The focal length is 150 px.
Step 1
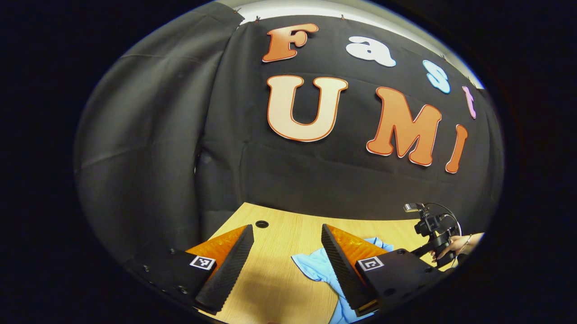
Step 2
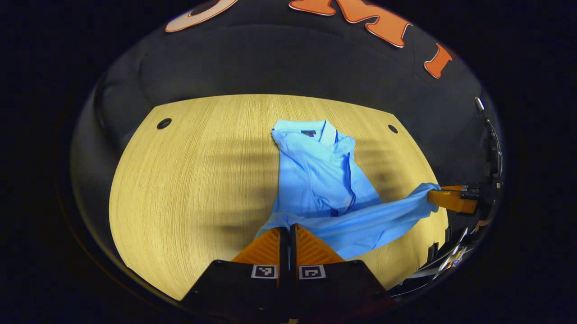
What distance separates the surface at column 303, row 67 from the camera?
32.8 cm
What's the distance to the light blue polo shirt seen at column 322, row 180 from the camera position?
28.5 cm
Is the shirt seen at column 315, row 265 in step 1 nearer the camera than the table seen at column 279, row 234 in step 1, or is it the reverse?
the shirt
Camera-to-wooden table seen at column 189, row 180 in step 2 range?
25.1 cm
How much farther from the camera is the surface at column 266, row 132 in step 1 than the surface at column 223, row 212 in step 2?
36.0 cm
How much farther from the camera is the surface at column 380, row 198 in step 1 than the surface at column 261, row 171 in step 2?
26.6 cm
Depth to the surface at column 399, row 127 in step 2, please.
51.8 cm
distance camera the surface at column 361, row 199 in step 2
26.4 cm
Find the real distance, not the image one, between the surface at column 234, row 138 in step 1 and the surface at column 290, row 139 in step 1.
24.8 cm
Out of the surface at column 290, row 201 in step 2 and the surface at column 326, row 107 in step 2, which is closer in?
the surface at column 290, row 201 in step 2
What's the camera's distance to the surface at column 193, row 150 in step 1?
45.9 cm
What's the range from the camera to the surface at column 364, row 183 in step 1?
54.7 cm
